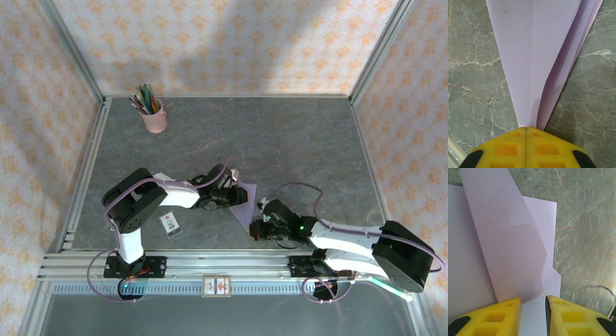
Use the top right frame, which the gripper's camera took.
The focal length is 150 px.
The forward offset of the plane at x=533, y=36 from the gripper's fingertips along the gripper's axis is 2.2 cm.
